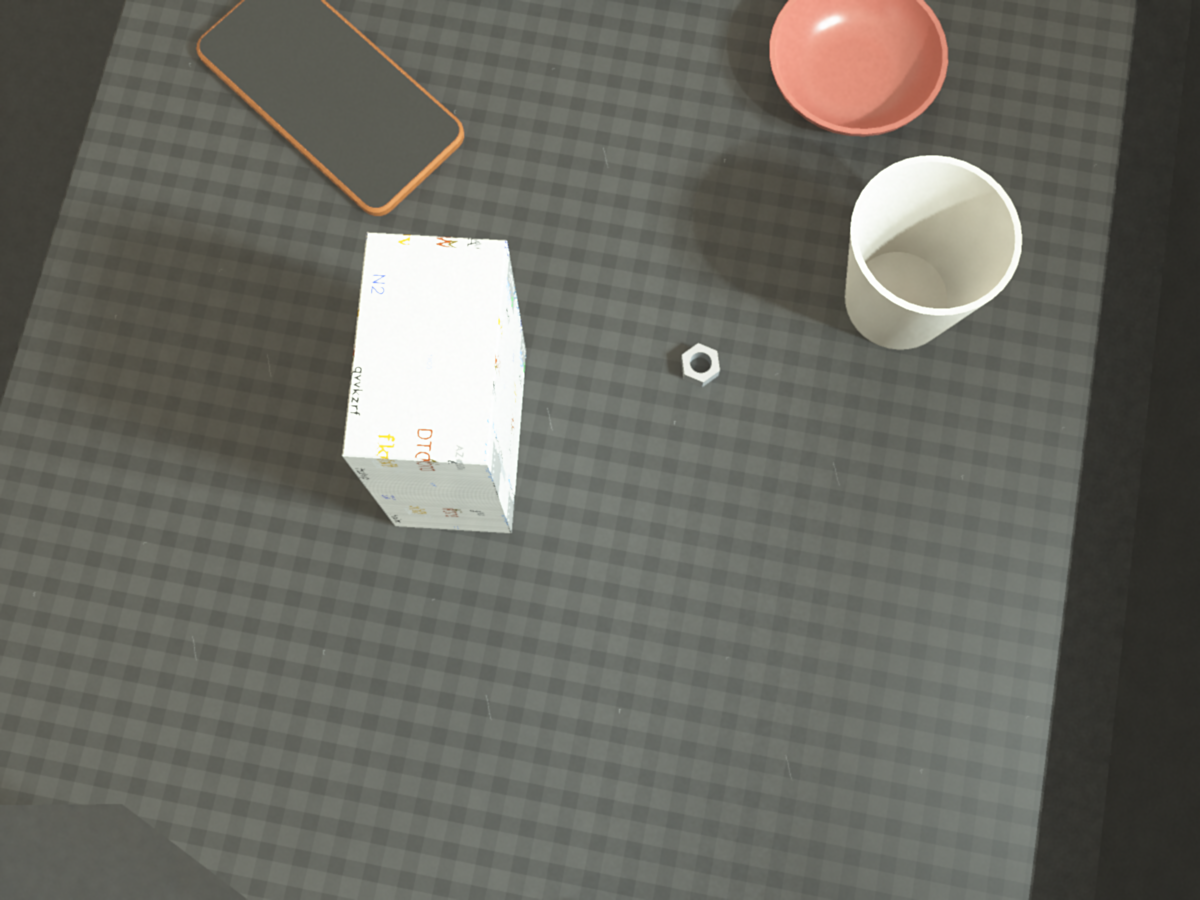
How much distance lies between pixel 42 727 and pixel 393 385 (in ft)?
0.961

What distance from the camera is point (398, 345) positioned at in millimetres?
618

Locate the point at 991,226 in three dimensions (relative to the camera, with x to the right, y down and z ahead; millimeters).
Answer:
(201, -115, 726)

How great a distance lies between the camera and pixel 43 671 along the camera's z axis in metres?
0.745

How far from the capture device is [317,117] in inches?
31.99

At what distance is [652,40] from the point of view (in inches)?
32.80

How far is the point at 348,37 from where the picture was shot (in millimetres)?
825

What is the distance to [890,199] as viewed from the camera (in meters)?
0.739

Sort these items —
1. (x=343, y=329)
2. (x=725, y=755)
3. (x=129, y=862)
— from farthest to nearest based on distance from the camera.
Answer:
(x=343, y=329), (x=725, y=755), (x=129, y=862)

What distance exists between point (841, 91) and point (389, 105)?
0.857 feet

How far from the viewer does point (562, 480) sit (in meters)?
0.770

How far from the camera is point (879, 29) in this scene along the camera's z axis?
2.713 ft

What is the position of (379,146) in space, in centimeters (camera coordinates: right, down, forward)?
(-12.6, -17.3, 80.8)

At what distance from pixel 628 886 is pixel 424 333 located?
0.304 meters

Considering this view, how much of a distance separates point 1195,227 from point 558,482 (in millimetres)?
887

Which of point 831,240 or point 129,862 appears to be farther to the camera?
point 831,240

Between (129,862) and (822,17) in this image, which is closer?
(129,862)
